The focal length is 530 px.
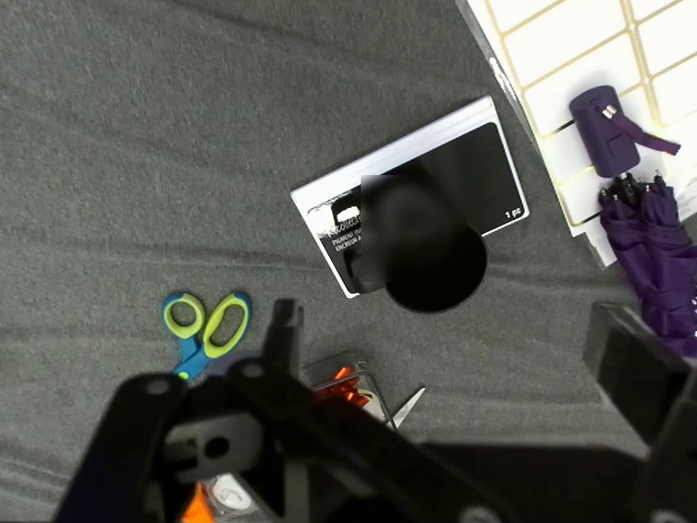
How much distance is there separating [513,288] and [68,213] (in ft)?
1.47

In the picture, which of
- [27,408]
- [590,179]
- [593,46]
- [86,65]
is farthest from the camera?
[27,408]

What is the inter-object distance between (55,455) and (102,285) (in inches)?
9.36

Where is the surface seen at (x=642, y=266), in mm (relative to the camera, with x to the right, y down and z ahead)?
(289, 5, 523)

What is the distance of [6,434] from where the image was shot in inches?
23.20

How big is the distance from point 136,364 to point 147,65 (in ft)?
0.99

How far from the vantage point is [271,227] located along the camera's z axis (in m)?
0.51

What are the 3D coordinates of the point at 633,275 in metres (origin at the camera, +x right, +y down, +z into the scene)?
(0.285, 0.014, 0.533)

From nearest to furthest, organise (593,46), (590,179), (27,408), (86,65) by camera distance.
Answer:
(86,65) → (593,46) → (590,179) → (27,408)

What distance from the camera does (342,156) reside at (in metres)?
0.49

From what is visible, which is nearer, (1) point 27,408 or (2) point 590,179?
(2) point 590,179

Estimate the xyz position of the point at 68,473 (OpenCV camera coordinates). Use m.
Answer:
(-0.328, 0.249, 0.624)

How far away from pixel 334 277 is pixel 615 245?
28.1 cm

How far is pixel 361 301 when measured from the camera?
0.56 meters

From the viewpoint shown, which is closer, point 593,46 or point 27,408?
point 593,46

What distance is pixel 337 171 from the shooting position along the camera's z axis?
48.7 cm

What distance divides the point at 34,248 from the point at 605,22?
0.55 metres

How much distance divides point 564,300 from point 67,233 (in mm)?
511

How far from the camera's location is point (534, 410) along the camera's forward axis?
0.66 meters

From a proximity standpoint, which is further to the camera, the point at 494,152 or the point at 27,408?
the point at 27,408

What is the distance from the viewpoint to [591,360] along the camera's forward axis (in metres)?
0.16

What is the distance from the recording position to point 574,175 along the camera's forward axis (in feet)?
1.70

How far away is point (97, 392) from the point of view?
57.6cm
